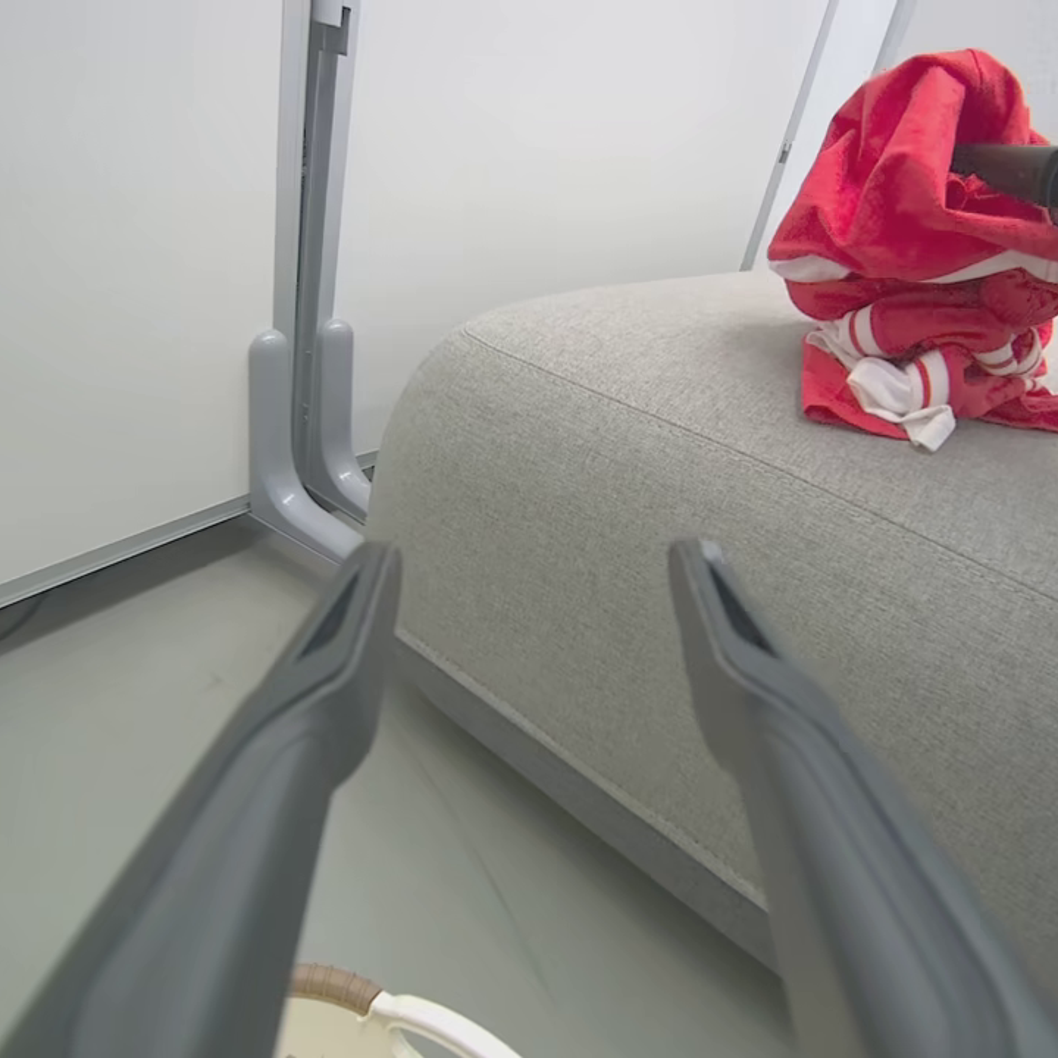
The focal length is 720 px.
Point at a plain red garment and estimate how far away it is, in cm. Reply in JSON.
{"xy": [932, 266], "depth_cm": 33.6}
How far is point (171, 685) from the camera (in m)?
0.587
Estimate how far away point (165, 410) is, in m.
0.591
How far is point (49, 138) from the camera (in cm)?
43.6
